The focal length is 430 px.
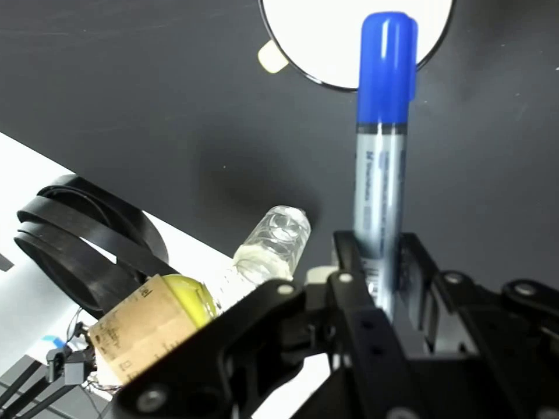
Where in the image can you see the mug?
(316, 35)

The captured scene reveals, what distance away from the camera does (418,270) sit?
0.138 meters

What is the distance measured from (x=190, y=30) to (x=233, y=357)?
0.308 m

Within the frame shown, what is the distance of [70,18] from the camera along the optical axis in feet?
1.253

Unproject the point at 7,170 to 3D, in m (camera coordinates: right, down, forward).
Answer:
(-0.357, -0.052, 0.581)

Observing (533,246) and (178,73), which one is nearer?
(533,246)

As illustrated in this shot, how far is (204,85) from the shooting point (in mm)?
369

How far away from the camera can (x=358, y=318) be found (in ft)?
0.325

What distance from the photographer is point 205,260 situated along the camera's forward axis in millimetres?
534

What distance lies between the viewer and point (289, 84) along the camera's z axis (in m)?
0.337

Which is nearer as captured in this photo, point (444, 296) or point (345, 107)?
point (444, 296)

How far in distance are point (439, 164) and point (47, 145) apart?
0.435m

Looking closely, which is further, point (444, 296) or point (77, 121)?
point (77, 121)

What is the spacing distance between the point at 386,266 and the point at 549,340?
0.194 ft

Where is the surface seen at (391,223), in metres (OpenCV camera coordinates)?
(0.041, 0.005, 0.155)

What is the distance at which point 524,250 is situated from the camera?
344 mm

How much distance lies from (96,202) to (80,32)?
208mm

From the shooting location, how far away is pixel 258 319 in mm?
106
